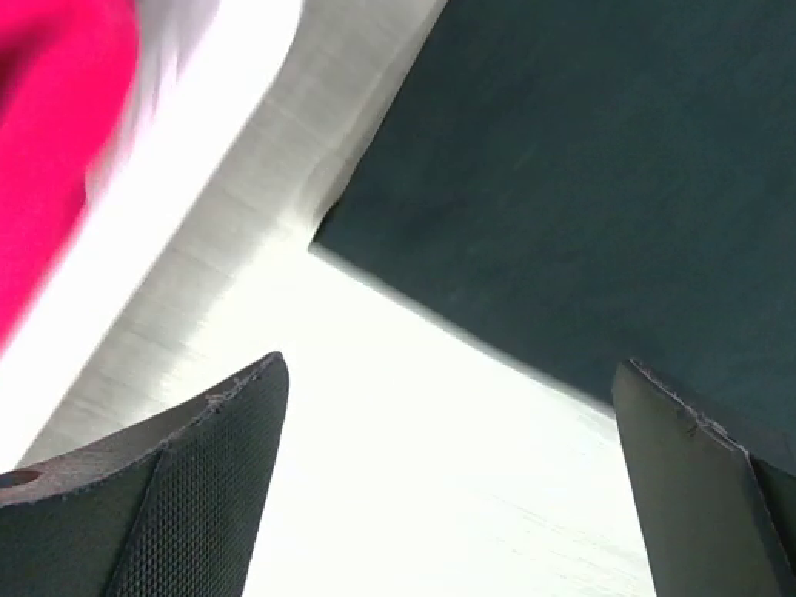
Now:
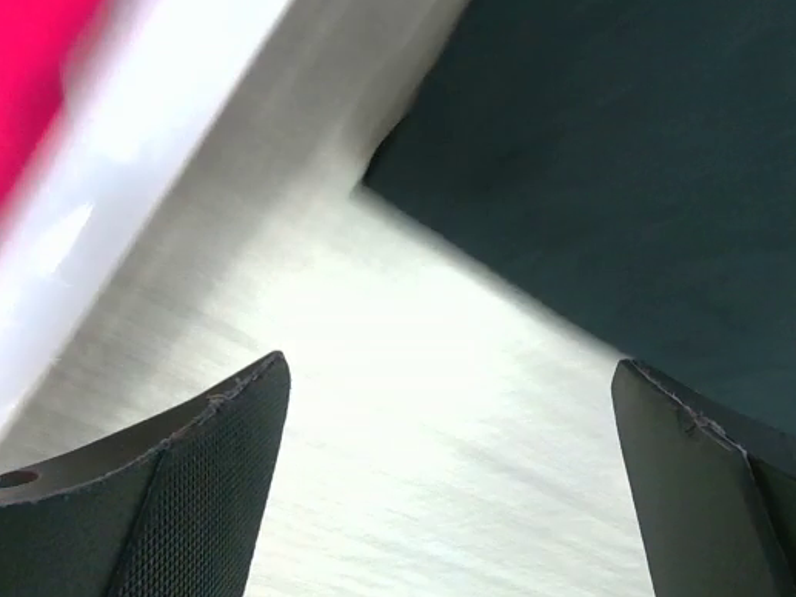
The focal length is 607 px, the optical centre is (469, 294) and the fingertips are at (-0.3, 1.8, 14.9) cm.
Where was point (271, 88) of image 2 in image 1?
[246, 164]
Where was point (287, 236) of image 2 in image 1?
[253, 281]
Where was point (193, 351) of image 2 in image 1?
[179, 379]
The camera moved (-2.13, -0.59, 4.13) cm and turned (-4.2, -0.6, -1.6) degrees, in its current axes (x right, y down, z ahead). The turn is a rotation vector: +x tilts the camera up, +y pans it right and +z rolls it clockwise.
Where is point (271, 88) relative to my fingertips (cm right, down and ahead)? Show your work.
Match in image 1: (246, 164)
Lens distortion: small
Corrected for the turn = (246, 164) rotated by (4.2, 0.6, 1.6) degrees = (253, 111)
Shift in y = 111 - 88 = 23 px
Pixels from centre = 111 - 294 = -183 px
Depth = (focal length · move down - pixels from centre · move ahead) / shift = (607 · (-0.59) - (-183) · 4.13) / 23 = (-358.13 - (-755.79)) / 23 = 397.66 / 23 = 17.3 cm
Right of the camera = (x - centre x) · depth / focal length = (271 - 469) · 17.3 / 607 = -5.6 cm
Down from the camera = (y - centre y) · depth / focal length = (88 - 294) · 17.3 / 607 = -5.9 cm
From the fingertips = (right, down, depth) - fingertips = (-5.6, -5.9, 17.3) - (-0.3, 1.8, 14.9) = (-5.3, -7.7, 2.4) cm
Would the fingertips close on that exact spot? no
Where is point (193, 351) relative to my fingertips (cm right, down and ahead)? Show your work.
Match in image 1: (179, 379)
Lens distortion: small
Corrected for the turn = (179, 379) rotated by (4.2, 0.6, 1.6) degrees = (187, 326)
Shift in y = 326 - 351 = -25 px
Pixels from centre = 326 - 294 = 32 px
Depth = (focal length · move down - pixels from centre · move ahead) / shift = (607 · (-0.59) - 32 · 4.13) / (-25) = (-358.13 - 132.16) / (-25) = -490.29 / (-25) = 19.6 cm
Right of the camera = (x - centre x) · depth / focal length = (193 - 469) · 19.6 / 607 = -8.9 cm
Down from the camera = (y - centre y) · depth / focal length = (351 - 294) · 19.6 / 607 = 1.8 cm
From the fingertips = (right, down, depth) - fingertips = (-8.9, 1.8, 19.6) - (-0.3, 1.8, 14.9) = (-8.6, 0.0, 4.7) cm
Would the fingertips close on that exact spot? no
